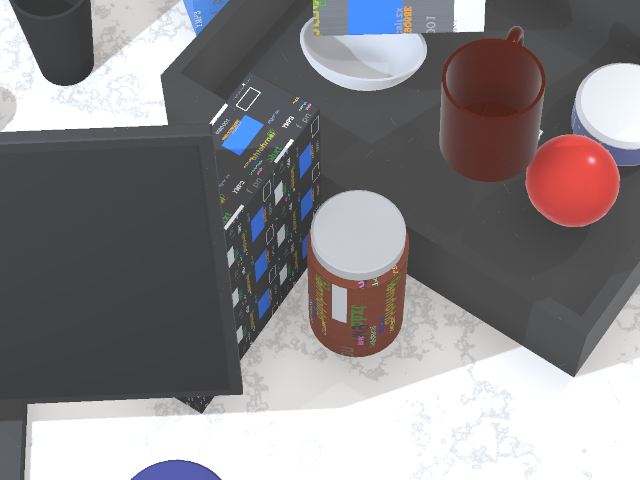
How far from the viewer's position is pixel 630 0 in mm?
1373

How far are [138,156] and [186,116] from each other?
468 millimetres

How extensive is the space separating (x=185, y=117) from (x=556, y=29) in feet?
1.102

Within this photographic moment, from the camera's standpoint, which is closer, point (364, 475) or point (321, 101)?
point (364, 475)

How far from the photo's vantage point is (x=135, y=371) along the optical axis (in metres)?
1.139

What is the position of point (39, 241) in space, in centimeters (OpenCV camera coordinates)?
(-16.5, 0.1, 97.3)

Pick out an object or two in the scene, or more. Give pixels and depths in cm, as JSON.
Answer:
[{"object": "bowl", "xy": [364, 57], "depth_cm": 138.0}]

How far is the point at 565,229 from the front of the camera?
4.407 ft

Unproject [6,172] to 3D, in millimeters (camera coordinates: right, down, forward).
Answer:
(-171, -37, 904)

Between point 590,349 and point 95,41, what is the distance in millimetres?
506

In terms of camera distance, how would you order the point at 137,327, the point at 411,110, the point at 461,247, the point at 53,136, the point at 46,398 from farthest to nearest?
the point at 411,110 → the point at 461,247 → the point at 46,398 → the point at 137,327 → the point at 53,136

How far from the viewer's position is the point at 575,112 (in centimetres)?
136.6

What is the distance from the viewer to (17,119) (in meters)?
1.402

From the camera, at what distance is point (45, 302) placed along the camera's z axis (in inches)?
41.03

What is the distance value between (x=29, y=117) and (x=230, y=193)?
13.40 inches

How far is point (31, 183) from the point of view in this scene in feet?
3.003

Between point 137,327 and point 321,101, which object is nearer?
point 137,327

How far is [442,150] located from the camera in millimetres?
1314
